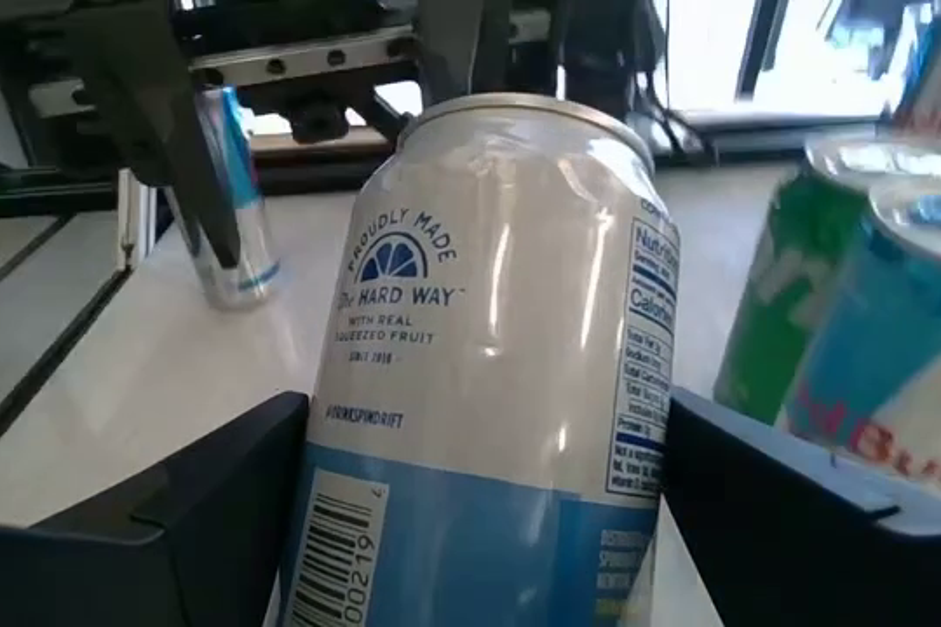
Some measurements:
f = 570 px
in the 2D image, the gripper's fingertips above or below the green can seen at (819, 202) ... below
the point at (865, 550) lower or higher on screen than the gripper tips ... lower
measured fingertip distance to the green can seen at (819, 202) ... 14.8 cm
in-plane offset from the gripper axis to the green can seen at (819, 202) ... 11.7 cm to the right / 2.6 cm up
